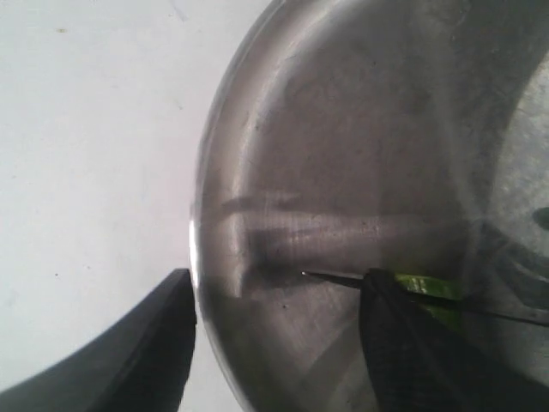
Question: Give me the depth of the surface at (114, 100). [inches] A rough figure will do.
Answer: I'd estimate 7 inches.

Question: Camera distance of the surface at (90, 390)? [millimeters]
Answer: It's about 64 millimeters away.

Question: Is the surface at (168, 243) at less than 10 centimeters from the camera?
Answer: no

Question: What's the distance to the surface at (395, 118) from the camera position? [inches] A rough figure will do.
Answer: Looks like 7 inches.

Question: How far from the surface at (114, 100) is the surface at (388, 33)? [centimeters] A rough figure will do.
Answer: Somewhere around 12 centimeters.

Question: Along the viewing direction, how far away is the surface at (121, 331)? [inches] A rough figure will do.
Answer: The surface at (121, 331) sits about 3 inches away.

